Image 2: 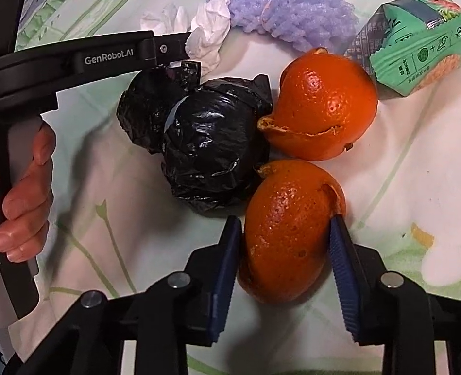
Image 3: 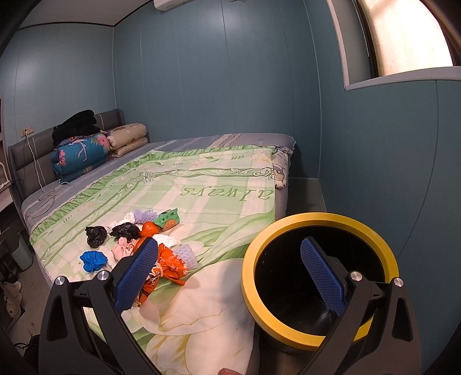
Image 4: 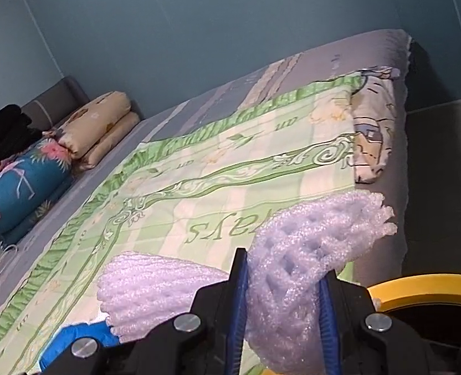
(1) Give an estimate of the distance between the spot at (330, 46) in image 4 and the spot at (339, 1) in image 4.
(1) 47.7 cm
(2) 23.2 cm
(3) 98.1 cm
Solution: (2) 23.2 cm
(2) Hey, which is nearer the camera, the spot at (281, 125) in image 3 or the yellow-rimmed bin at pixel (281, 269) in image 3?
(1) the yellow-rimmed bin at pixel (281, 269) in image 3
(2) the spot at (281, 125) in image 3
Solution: (1) the yellow-rimmed bin at pixel (281, 269) in image 3
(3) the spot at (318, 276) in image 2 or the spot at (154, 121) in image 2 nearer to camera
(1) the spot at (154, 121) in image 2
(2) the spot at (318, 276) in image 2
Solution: (2) the spot at (318, 276) in image 2
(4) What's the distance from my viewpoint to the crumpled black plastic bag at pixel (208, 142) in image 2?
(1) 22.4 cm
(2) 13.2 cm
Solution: (2) 13.2 cm
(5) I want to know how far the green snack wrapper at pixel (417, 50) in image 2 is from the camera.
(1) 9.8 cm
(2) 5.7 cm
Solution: (1) 9.8 cm
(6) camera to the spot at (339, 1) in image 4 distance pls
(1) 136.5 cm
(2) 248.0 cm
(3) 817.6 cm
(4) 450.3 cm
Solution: (1) 136.5 cm
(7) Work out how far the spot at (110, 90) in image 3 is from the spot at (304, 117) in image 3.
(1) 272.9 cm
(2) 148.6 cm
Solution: (1) 272.9 cm
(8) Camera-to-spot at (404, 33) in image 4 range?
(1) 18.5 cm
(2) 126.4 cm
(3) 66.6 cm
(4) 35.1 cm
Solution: (2) 126.4 cm
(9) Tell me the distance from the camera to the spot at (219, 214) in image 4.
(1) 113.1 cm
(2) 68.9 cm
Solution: (2) 68.9 cm
